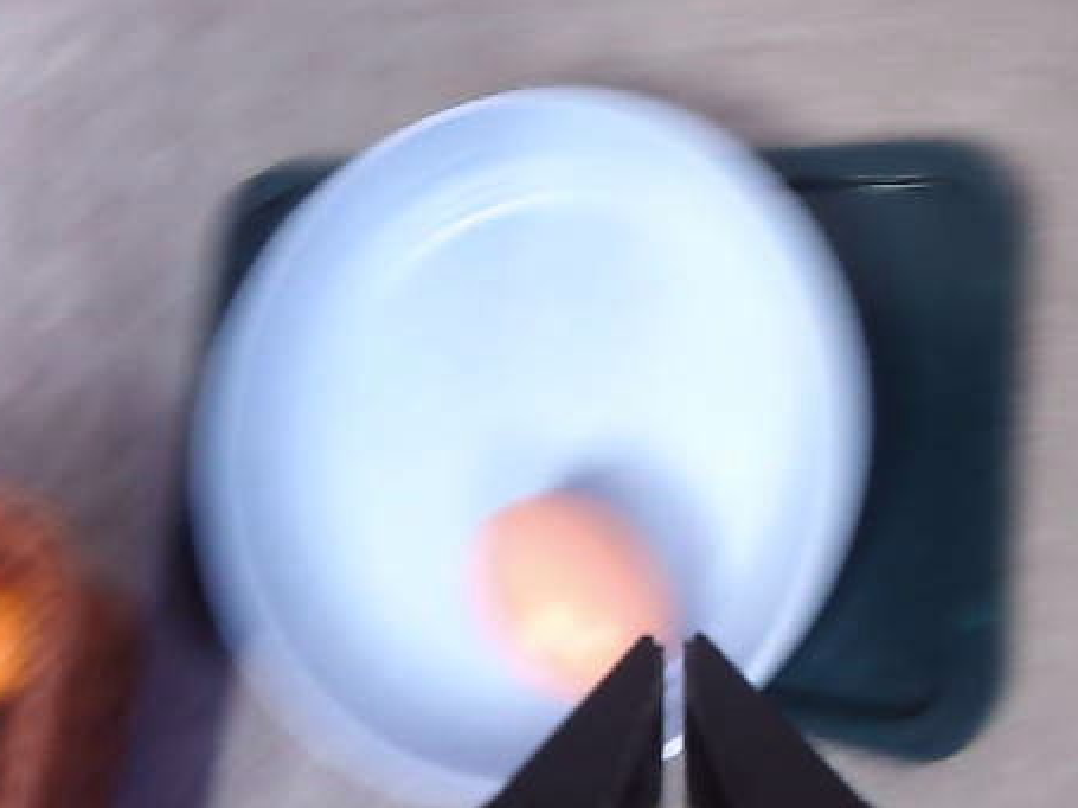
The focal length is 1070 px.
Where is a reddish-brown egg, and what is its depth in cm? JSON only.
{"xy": [565, 588], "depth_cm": 28.0}
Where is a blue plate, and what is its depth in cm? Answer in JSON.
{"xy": [437, 389], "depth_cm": 33.5}
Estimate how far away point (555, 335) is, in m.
0.32
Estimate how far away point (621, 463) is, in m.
0.31
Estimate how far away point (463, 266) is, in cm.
33.4
